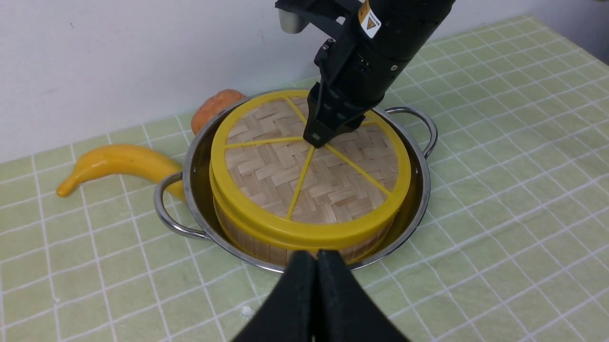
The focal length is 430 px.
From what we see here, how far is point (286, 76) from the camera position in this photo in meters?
0.68

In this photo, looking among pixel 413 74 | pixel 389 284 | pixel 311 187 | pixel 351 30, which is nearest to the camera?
pixel 351 30

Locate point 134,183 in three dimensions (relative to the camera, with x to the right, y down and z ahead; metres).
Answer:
(-0.214, 0.008, 0.537)

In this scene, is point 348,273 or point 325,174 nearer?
point 348,273

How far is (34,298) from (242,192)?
9.41 inches

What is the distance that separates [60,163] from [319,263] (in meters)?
0.55

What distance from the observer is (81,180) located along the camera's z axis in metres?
0.53

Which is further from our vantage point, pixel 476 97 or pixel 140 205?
pixel 476 97

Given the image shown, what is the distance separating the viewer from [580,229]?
0.55 m

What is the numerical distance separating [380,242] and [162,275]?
236 millimetres

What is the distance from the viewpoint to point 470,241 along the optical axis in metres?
0.52

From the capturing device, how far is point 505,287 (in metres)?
0.49

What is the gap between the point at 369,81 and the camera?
33.7 cm

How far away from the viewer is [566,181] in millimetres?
598

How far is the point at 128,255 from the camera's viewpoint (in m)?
0.47

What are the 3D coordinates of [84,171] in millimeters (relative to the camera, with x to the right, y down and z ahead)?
(-268, -6, 523)

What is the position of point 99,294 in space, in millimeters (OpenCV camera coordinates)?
(-213, 122, 445)

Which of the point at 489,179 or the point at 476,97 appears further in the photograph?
the point at 476,97

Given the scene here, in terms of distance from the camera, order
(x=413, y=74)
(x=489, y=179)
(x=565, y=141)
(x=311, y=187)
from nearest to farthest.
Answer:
1. (x=311, y=187)
2. (x=489, y=179)
3. (x=565, y=141)
4. (x=413, y=74)

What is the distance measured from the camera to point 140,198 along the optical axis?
0.52 meters

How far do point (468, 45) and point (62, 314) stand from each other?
0.76m

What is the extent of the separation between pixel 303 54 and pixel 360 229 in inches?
13.99

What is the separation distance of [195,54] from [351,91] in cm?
30.4
